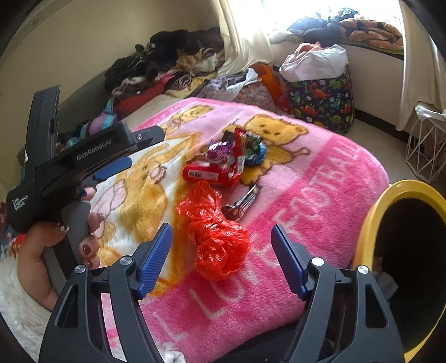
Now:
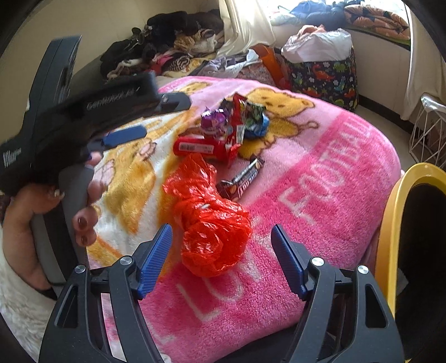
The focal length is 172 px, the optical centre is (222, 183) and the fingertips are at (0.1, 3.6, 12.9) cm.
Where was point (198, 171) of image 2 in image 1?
[206, 197]
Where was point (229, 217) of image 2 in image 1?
[232, 235]
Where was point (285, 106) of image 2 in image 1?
[281, 133]
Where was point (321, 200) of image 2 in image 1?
[309, 219]
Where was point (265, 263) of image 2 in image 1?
[261, 270]
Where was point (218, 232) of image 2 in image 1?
[224, 245]
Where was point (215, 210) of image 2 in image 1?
[222, 229]
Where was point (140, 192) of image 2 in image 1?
[153, 212]
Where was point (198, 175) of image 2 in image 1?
[206, 200]
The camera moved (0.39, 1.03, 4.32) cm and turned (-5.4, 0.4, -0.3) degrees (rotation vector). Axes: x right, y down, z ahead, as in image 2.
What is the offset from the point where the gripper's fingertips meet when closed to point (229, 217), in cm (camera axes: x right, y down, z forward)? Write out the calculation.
Same point in image 1: (232, 235)
Lens distortion: small
With the camera's turn undone = (232, 235) rotated by (5.4, -0.4, 0.3) degrees = (230, 218)
Disparity in x = 230 - 229 = 1 px, too small to triangulate
Depth by eye: about 13.2 cm
Right of the camera = (x - centre x) * depth / focal length = (229 - 222) * 13.2 / 172 = 0.5 cm
Down from the camera = (y - centre y) * depth / focal length = (217 - 183) * 13.2 / 172 = 2.6 cm
Offset = (right, down, depth) - fingertips = (0.5, 2.6, 13.2) - (0.1, 3.6, 12.9) = (0.4, -1.0, 0.3) cm
Between the fingers? maybe
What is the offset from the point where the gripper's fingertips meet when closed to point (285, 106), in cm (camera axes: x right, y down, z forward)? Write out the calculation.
Same point in image 1: (281, 133)
Lens distortion: too large to triangulate
Depth by eye: about 28.7 cm
Right of the camera: about 12.1 cm
Down from the camera: about -14.6 cm
Offset = (right, down, depth) - fingertips = (12.1, -14.6, 28.7) - (0.1, 3.6, 12.9) = (12.0, -18.2, 15.8) cm
Between the fingers? no
